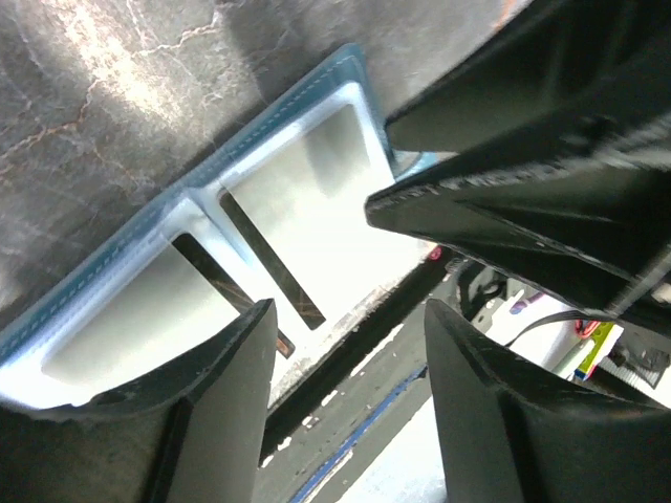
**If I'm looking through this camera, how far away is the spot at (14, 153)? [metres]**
0.11 metres

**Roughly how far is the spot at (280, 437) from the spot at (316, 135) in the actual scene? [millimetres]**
165 millimetres

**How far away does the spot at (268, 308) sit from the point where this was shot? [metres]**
0.14 metres

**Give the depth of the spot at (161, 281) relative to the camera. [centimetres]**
14 centimetres

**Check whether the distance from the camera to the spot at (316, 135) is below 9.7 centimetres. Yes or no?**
No

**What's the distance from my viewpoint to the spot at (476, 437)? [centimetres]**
9 centimetres

